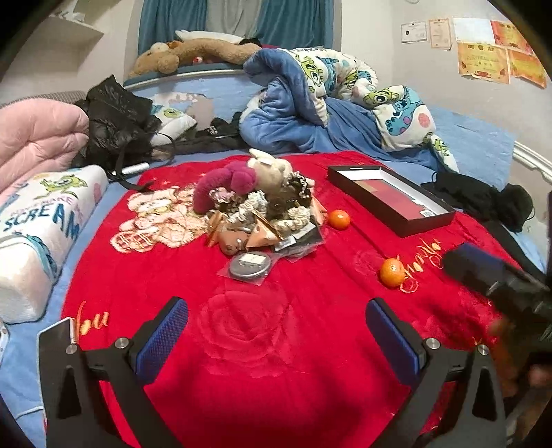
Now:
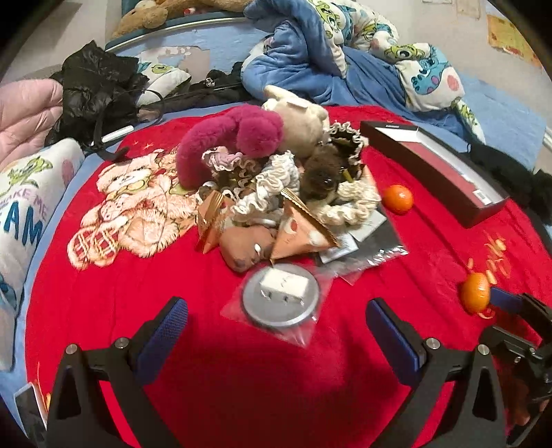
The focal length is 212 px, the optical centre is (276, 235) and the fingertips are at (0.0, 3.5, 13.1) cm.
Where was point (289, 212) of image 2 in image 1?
[256, 222]
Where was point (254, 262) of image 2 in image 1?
[237, 249]
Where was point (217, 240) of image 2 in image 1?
[217, 238]
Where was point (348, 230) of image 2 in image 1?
[292, 233]
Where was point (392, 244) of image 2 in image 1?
[316, 240]
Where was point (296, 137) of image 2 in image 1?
[265, 182]
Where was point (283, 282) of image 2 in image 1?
[252, 259]
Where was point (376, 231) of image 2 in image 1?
[308, 233]
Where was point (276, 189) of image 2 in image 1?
[249, 209]
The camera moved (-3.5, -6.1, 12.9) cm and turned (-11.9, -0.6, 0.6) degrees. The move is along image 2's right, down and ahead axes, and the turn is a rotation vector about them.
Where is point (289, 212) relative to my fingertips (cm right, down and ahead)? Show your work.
Same point in image 1: (256, 222)
Lens distortion: small
Without the rotation = (256, 222) rotated by (11.9, 0.6, -0.6) degrees = (257, 177)
Parallax in y = 177 - 212 = -35 px
Pixels from centre = 177 - 235 = -58 px
Depth = (focal length · move down - pixels from centre · move ahead) / parallax = (212 · (-6.1) - (-58) · 12.9) / (-35) = (-1293.2 - (-748.2)) / (-35) = -545 / (-35) = 15.6 cm
Right of the camera = (x - centre x) · depth / focal length = (289 - 276) · 15.6 / 212 = 1.0 cm
Down from the camera = (y - centre y) · depth / focal length = (212 - 235) · 15.6 / 212 = -1.7 cm
From the fingertips = (right, down, depth) - fingertips = (1.0, -1.7, 15.6) - (0.0, 3.5, 13.1) = (1.0, -5.2, 2.5) cm
Is that point where the fingertips would close? no
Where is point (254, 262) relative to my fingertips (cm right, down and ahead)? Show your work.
Same point in image 1: (237, 249)
Lens distortion: small
Without the rotation = (237, 249) rotated by (11.9, 0.6, -0.6) degrees = (239, 205)
Parallax in y = 205 - 262 = -57 px
Pixels from centre = 205 - 235 = -30 px
Depth = (focal length · move down - pixels from centre · move ahead) / parallax = (212 · (-6.1) - (-30) · 12.9) / (-57) = (-1293.2 - (-387)) / (-57) = -906.2 / (-57) = 15.9 cm
Right of the camera = (x - centre x) · depth / focal length = (254 - 276) · 15.9 / 212 = -1.7 cm
Down from the camera = (y - centre y) · depth / focal length = (262 - 235) · 15.9 / 212 = 2.0 cm
From the fingertips = (right, down, depth) - fingertips = (-1.7, 2.0, 15.9) - (0.0, 3.5, 13.1) = (-1.7, -1.5, 2.8) cm
Is that point where the fingertips would close? no
